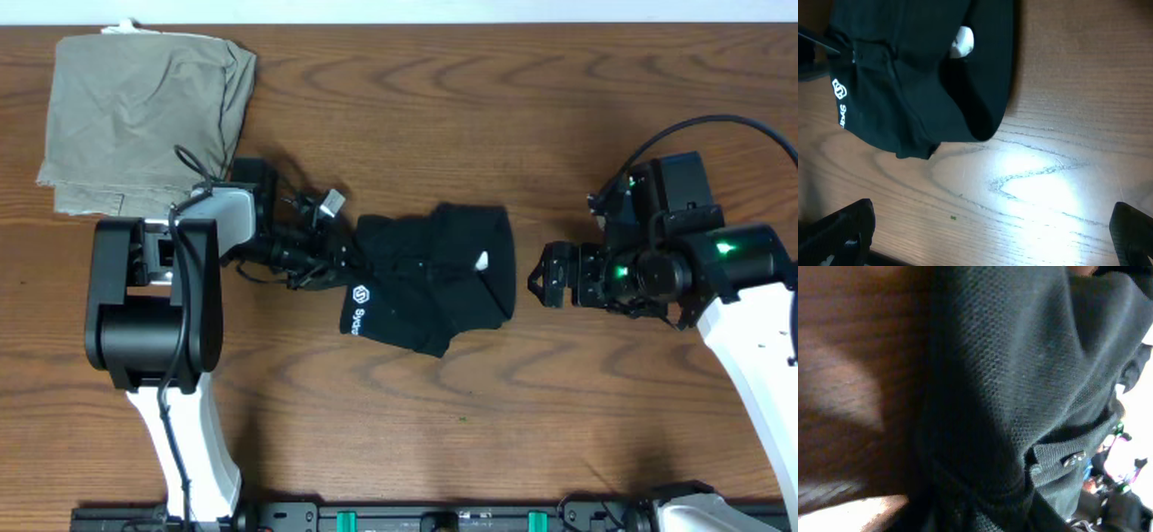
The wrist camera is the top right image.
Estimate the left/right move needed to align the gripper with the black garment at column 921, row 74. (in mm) Left 76 mm.
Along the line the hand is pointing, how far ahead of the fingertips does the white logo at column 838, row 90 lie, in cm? 21.1 cm.
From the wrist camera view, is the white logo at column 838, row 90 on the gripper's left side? Yep.
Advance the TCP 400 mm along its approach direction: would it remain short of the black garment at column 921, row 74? Nope.
